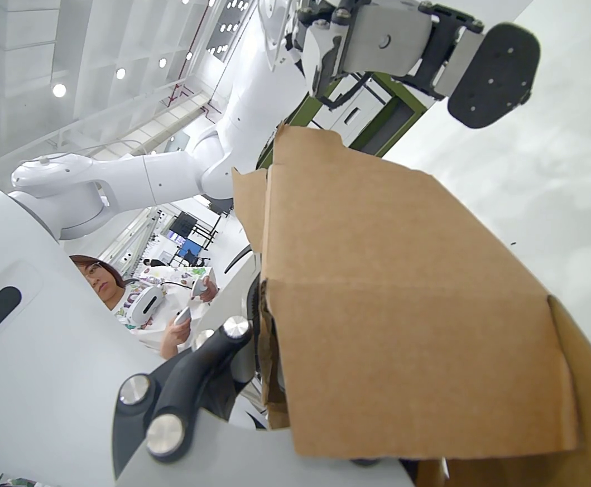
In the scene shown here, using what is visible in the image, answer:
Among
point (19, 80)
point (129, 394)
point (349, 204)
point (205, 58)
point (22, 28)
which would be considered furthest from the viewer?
point (205, 58)

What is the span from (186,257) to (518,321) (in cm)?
571.8

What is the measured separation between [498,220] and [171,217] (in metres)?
6.354

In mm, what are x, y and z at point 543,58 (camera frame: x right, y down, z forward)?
(321, -239, 333)

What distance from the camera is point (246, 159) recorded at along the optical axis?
1.404ft

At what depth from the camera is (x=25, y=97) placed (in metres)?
3.605

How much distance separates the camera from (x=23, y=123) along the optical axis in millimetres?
3768

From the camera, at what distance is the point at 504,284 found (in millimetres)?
75

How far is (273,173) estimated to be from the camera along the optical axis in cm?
12.2

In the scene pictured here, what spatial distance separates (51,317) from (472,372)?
0.390 meters

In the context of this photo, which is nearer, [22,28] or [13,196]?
[13,196]

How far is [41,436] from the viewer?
0.247 metres

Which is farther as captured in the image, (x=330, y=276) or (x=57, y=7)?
(x=57, y=7)

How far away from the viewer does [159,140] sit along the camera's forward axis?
19.587ft

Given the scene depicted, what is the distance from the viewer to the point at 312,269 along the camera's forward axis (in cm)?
7.5

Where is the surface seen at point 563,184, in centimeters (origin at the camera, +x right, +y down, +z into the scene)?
(25.1, -5.5, 24.8)

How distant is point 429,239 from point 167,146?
23.527 ft

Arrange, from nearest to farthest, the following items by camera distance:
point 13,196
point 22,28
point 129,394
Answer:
1. point 129,394
2. point 13,196
3. point 22,28

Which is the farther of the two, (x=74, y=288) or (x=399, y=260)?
(x=74, y=288)

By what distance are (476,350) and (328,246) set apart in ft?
0.152

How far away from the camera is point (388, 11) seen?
6.36 inches

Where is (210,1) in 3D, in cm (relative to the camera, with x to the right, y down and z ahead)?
(-189.8, -543.3, 569.3)

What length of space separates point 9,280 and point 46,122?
600.2cm
